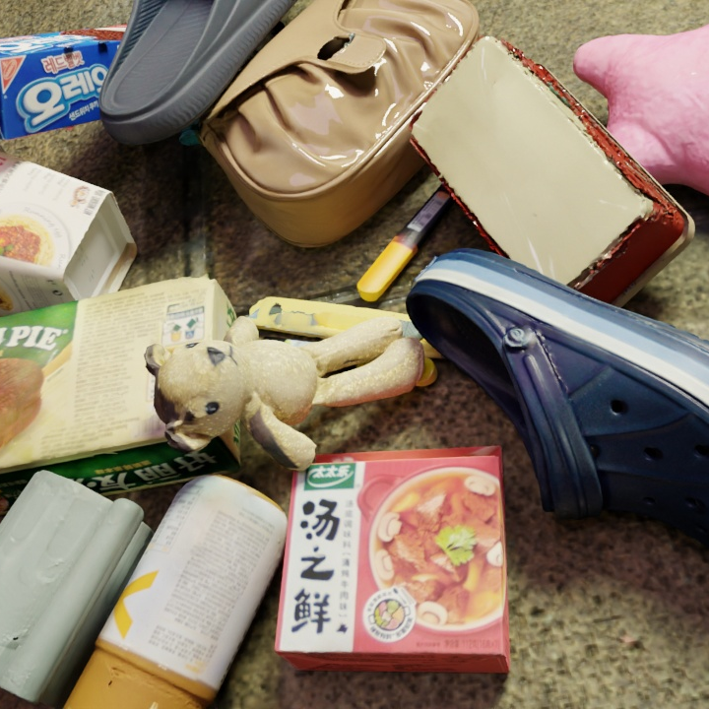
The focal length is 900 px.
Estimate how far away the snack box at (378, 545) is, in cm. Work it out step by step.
Edge pixels: (282, 567), (507, 569)
Physical size ≈ 11.9 cm
Apparent size = √((507 - 282)² + (569 - 567)²) = 225 px
Distance = focal length × physical size / apparent size = 900 × 11.9 / 225 = 47.6 cm
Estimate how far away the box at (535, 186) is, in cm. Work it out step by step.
Edge pixels: (443, 81), (645, 283)
Physical size ≈ 16.8 cm
Apparent size = √((645 - 443)² + (283 - 81)²) = 286 px
Distance = focal length × physical size / apparent size = 900 × 16.8 / 286 = 52.9 cm
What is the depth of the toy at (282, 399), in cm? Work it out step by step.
Edge pixels: (146, 368), (424, 368)
Physical size ≈ 15.3 cm
Apparent size = 424 - 146 = 278 px
Distance = focal length × physical size / apparent size = 900 × 15.3 / 278 = 49.5 cm
